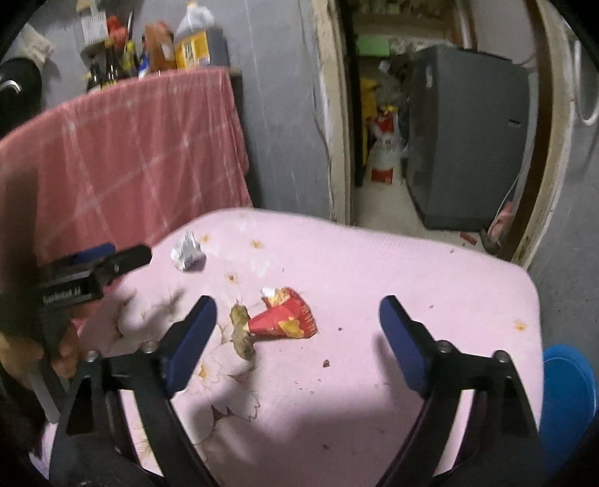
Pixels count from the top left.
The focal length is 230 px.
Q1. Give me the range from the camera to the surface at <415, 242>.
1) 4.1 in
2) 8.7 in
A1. 2)

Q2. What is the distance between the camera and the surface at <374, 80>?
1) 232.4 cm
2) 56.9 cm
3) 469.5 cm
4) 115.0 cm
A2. 4)

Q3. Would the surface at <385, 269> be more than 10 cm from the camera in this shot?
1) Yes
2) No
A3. 1)

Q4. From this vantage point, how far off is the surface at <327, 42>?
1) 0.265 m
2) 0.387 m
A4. 2)

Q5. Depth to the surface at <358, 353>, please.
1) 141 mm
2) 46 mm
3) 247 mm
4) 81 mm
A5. 1)

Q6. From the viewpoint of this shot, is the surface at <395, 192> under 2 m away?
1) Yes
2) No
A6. 1)

